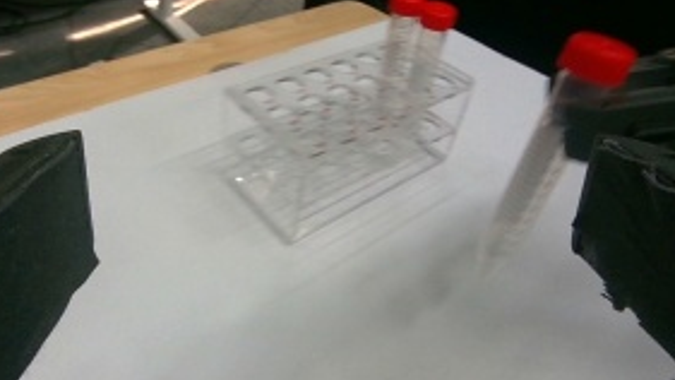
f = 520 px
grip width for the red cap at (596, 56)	2.1 cm
